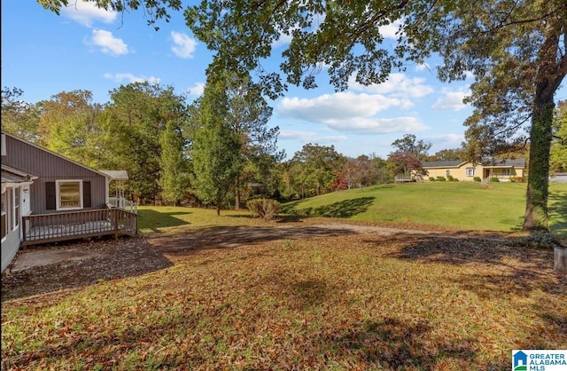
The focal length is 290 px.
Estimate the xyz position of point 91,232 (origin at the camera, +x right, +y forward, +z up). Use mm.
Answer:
(-7468, 11141, -1845)

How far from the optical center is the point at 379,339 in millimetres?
4059

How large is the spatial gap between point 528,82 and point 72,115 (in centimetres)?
2971

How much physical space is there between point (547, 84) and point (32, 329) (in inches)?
671

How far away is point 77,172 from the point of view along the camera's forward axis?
1326 centimetres

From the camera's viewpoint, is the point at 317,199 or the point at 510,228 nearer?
the point at 510,228

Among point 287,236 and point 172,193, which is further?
point 172,193

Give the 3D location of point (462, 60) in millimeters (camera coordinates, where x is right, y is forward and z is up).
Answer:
(5951, 9539, 4150)

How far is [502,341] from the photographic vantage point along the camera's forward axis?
4008mm

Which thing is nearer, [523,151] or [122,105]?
[523,151]

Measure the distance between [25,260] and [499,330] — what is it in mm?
11605

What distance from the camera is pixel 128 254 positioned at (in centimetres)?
923

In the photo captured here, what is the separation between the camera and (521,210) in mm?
18672

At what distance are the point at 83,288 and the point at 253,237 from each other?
658 cm

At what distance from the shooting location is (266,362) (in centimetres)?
362

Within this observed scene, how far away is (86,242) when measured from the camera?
10984 millimetres

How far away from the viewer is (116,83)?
28578 mm

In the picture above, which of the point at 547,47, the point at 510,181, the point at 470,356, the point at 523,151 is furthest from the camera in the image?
the point at 510,181

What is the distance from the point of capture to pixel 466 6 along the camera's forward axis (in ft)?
24.5

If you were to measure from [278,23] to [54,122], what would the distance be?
25896mm

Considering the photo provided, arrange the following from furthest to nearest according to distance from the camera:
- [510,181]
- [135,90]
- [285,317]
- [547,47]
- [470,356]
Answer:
[510,181]
[135,90]
[547,47]
[285,317]
[470,356]

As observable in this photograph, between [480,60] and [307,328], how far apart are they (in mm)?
10685

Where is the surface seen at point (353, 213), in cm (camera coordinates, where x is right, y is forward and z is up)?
(527, 2169, -212)
